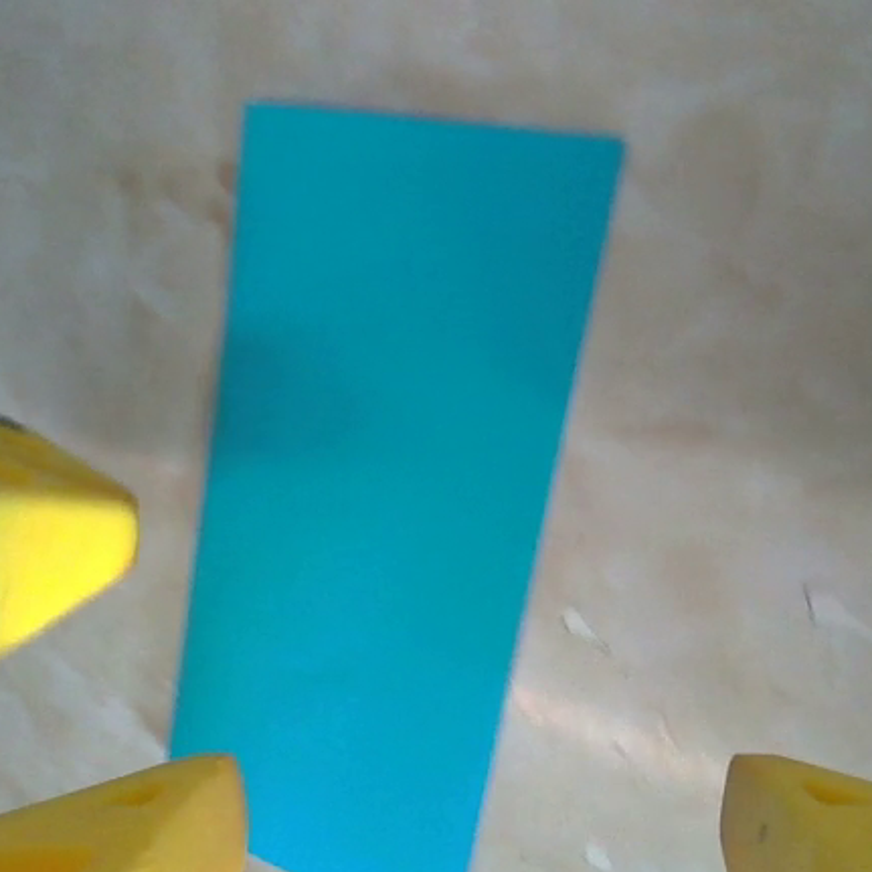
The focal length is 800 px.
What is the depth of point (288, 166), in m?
0.197
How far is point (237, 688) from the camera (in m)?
0.224
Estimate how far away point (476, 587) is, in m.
0.188
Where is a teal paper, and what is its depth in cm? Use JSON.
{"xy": [413, 262], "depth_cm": 18.5}
